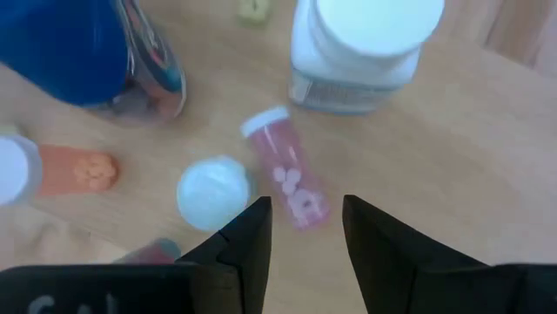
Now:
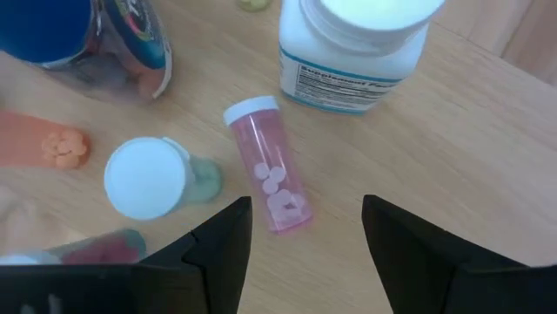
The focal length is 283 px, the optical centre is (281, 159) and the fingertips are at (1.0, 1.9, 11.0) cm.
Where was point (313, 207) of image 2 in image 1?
[329, 202]
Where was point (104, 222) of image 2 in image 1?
[142, 235]
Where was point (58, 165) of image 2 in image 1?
[91, 187]
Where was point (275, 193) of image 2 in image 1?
[293, 193]
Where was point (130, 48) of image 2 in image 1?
[156, 78]
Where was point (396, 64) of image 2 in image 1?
[395, 76]
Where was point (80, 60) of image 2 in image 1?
[115, 97]
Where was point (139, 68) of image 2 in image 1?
[161, 93]
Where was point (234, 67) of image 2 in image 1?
[244, 80]
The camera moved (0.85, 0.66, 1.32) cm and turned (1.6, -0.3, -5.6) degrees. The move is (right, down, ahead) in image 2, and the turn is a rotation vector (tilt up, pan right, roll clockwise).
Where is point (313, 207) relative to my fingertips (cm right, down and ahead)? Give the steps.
In image 1: (329, 202)
Lens distortion: small
Without the rotation = (329, 202) rotated by (-1.6, 0.3, 5.6) degrees = (326, 215)
Parallax in x = 326 - 313 = 13 px
Pixels from centre = 326 - 281 = 45 px
Depth = (focal length · move right - pixels from centre · move ahead) / parallax = (283 · 0.85 - 45 · 1.32) / 13 = (240.55 - 59.4) / 13 = 181.15 / 13 = 13.9 cm
Right of the camera = (x - centre x) · depth / focal length = (313 - 281) · 13.9 / 283 = 1.6 cm
Down from the camera = (y - centre y) · depth / focal length = (207 - 159) · 13.9 / 283 = 2.4 cm
From the fingertips = (right, down, depth) - fingertips = (1.6, 2.4, 13.9) - (1.0, 1.9, 11.0) = (0.6, 0.5, 2.9) cm
Between the fingers? no
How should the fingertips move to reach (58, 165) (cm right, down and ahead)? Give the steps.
In image 1: (91, 187)
Lens distortion: small
Without the rotation = (91, 187) rotated by (-1.6, 0.3, 5.6) degrees = (91, 176)
Parallax in x = 91 - 58 = 33 px
Pixels from centre = 91 - 281 = -190 px
Depth = (focal length · move right - pixels from centre · move ahead) / parallax = (283 · 0.85 - (-190) · 1.32) / 33 = (240.55 - (-250.8)) / 33 = 491.35 / 33 = 14.9 cm
Right of the camera ≈ -11.9 cm
Down from the camera ≈ 0.3 cm
From the fingertips = (right, down, depth) - fingertips = (-11.9, 0.3, 14.9) - (1.0, 1.9, 11.0) = (-12.9, -1.6, 3.9) cm
Between the fingers? no
